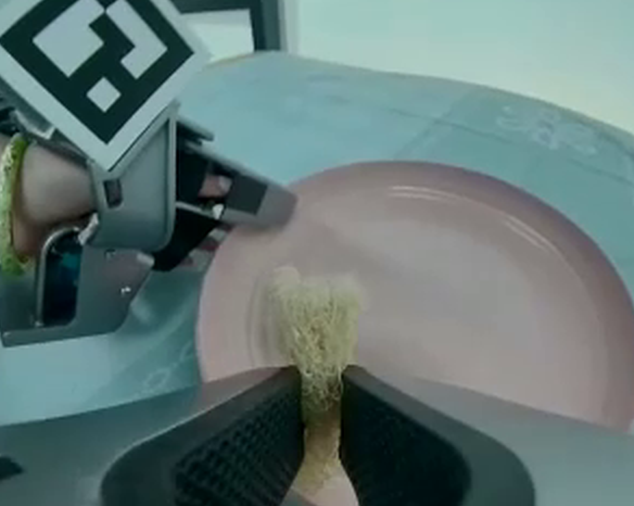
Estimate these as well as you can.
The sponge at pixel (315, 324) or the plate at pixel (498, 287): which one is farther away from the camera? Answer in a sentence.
Comparing the sponge at pixel (315, 324) with the plate at pixel (498, 287), the object at greater depth is the plate.
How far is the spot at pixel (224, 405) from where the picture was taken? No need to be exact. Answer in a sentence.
The camera sees the spot at pixel (224, 405) at a depth of 8 cm.
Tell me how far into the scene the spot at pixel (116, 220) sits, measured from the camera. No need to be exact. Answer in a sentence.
The depth of the spot at pixel (116, 220) is 12 cm.
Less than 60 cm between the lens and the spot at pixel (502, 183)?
Yes
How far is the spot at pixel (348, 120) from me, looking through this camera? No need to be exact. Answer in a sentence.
The picture puts the spot at pixel (348, 120) at a depth of 42 cm.
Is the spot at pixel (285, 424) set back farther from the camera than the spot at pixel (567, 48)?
No
